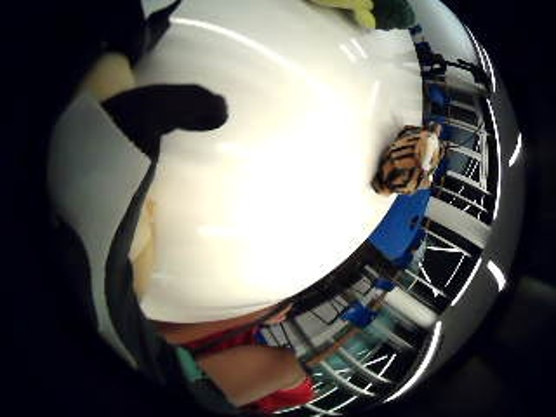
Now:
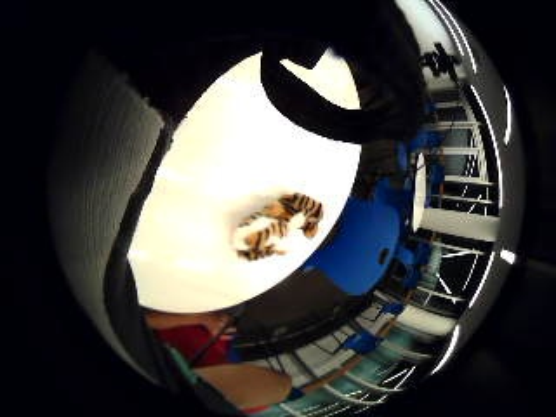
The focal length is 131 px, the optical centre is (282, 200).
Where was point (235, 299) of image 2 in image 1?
[341, 258]
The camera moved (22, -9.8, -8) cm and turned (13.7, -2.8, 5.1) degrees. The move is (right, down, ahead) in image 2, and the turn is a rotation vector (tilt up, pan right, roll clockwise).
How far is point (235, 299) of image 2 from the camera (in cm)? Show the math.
In image 1: (341, 258)
Lens distortion: too large to triangulate
Estimated depth: about 24.1 cm
